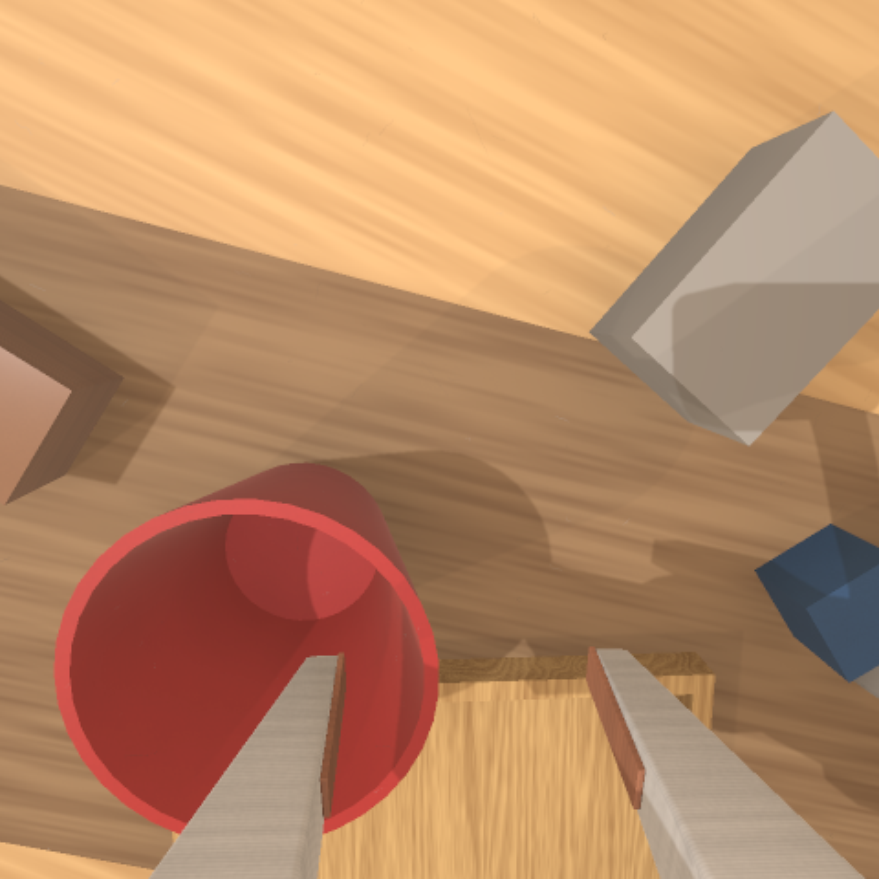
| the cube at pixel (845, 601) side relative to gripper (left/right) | right |
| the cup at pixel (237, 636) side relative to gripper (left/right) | left |
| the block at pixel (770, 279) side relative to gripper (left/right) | right |
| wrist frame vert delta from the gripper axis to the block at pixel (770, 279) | up by 6.5 cm |
